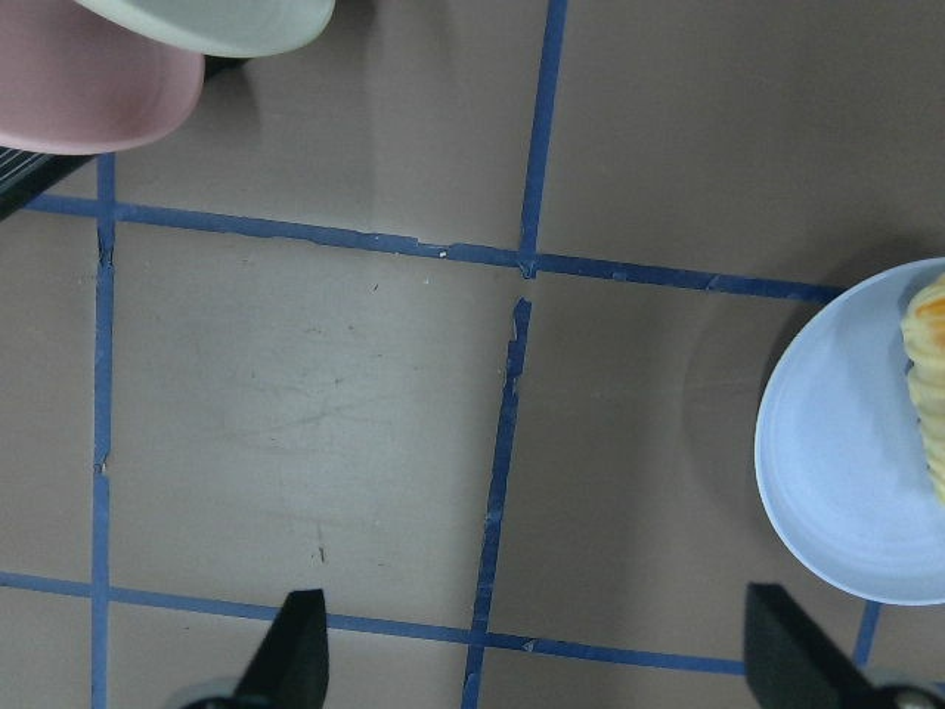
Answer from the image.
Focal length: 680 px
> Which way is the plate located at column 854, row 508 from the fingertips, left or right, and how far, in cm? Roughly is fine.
right: 21
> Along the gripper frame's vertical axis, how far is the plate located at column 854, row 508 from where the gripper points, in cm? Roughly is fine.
down: 6
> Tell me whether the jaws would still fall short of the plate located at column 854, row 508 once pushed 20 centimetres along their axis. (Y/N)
Y
